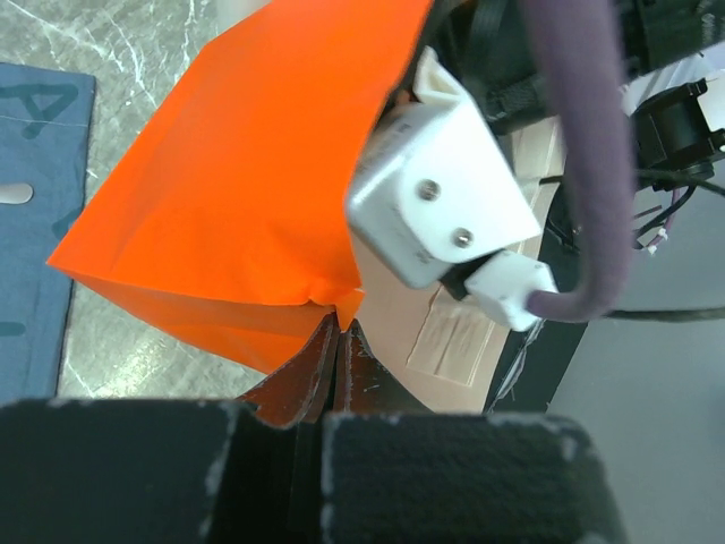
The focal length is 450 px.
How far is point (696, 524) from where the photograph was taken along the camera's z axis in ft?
1.515

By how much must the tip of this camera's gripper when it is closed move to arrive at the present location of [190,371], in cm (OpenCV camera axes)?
(-13.4, 6.1, 21.3)

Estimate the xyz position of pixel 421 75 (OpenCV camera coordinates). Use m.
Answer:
(0.020, -0.067, 0.148)

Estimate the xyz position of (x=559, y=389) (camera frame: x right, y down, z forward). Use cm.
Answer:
(20.3, 11.7, 45.1)

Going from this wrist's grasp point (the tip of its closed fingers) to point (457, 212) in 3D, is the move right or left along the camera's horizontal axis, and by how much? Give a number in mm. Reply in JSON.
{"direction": "right", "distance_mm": 32}

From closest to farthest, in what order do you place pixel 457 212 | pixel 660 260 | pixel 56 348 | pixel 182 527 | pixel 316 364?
pixel 182 527, pixel 316 364, pixel 457 212, pixel 56 348, pixel 660 260

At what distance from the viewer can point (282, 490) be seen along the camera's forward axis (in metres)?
0.055

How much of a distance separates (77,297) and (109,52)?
8.75 inches

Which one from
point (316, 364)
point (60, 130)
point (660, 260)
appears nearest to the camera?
point (316, 364)

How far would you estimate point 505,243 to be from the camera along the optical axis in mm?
130

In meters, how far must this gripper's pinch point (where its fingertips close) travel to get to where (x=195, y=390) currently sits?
0.259

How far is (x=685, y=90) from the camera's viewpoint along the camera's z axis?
37.6cm

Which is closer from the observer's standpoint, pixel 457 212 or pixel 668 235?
pixel 457 212

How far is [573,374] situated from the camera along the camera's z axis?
459 mm

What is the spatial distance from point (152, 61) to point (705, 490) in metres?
0.711

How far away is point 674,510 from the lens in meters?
0.459

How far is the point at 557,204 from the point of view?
49.2 centimetres

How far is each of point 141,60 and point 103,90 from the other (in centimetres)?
4.4

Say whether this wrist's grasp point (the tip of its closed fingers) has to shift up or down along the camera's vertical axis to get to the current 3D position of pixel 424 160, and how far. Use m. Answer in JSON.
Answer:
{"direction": "up", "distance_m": 0.048}

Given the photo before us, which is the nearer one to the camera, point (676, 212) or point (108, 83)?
point (108, 83)

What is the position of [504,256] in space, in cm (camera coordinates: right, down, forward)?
(4.4, -0.6, 13.7)

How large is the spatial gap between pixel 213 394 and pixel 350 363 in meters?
0.299

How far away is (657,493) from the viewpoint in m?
0.458

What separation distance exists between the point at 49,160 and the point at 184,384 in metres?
0.215

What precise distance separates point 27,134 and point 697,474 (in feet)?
2.391

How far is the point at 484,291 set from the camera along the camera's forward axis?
13.7 cm

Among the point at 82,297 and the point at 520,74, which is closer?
the point at 520,74
